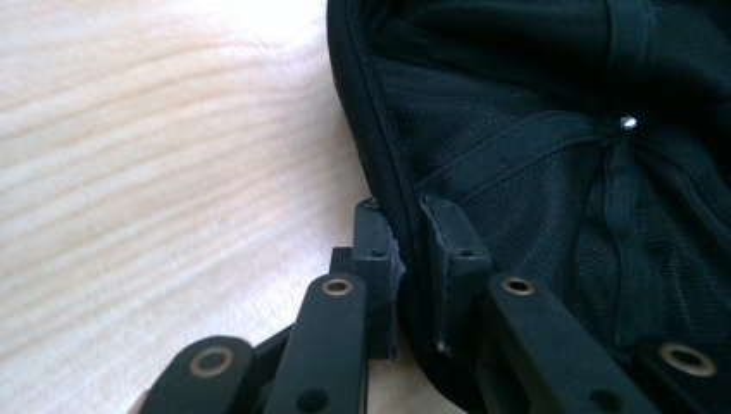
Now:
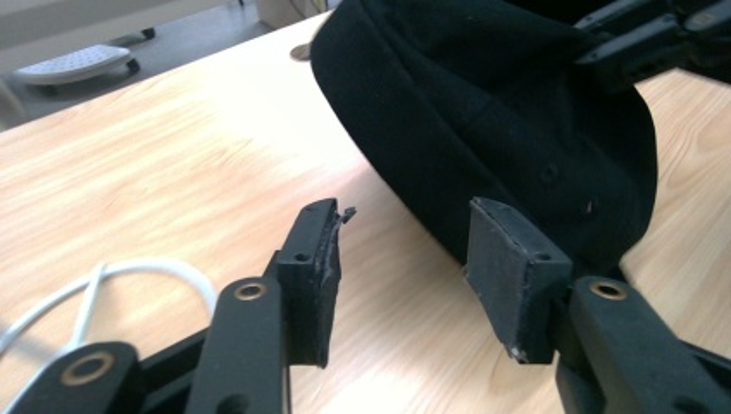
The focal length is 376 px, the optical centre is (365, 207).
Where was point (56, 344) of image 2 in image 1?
out of view
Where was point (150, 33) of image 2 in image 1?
out of view
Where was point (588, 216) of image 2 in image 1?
moved
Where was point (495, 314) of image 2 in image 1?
on the gripper
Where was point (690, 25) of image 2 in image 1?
moved
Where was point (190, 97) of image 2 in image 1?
out of view
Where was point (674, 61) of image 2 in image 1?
moved
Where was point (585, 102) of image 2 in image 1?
moved
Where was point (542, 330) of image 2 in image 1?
on the gripper
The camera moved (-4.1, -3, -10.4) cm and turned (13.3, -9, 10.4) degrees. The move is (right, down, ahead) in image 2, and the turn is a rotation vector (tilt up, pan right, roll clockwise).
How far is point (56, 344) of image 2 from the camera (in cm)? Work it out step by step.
Match in image 1: out of view, so can't triangulate
Estimated depth ≈ 22.2 cm
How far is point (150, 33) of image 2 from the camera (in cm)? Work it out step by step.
Match in image 1: out of view, so can't triangulate
Estimated depth ≈ 175.5 cm
